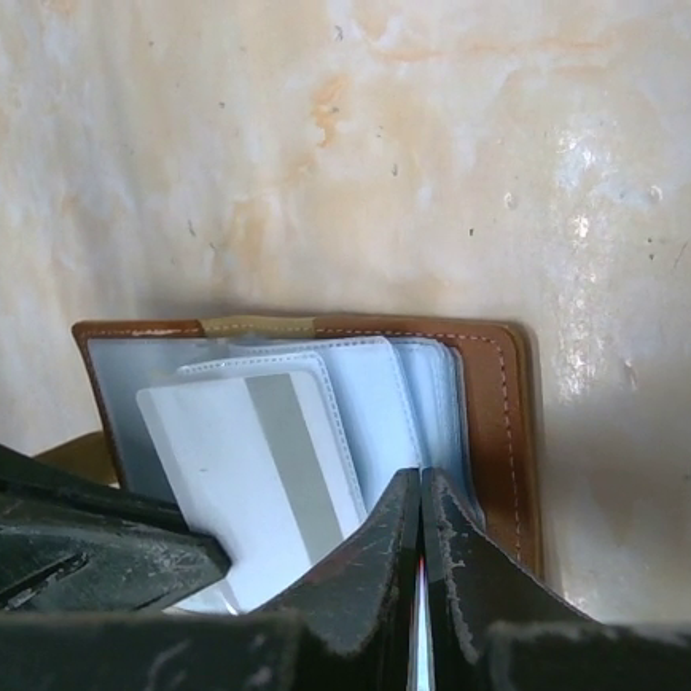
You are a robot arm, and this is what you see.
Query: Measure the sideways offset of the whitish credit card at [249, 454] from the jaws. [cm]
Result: 4.5 centimetres to the left.
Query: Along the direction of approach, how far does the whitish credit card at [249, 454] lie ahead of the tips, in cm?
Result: 1.9 centimetres.
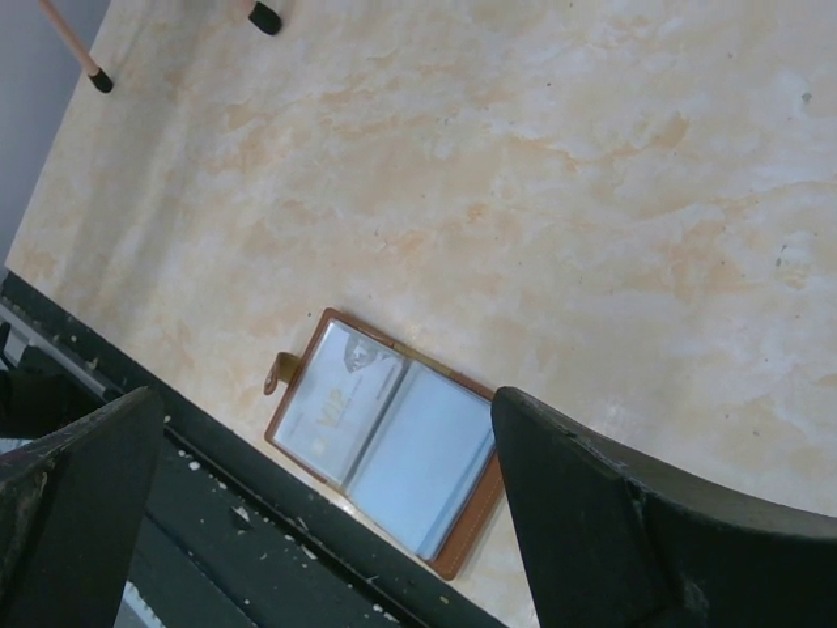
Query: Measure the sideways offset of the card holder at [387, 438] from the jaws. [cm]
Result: 3.2 centimetres to the right.
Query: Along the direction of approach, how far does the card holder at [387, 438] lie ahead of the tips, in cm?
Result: 8.6 centimetres.
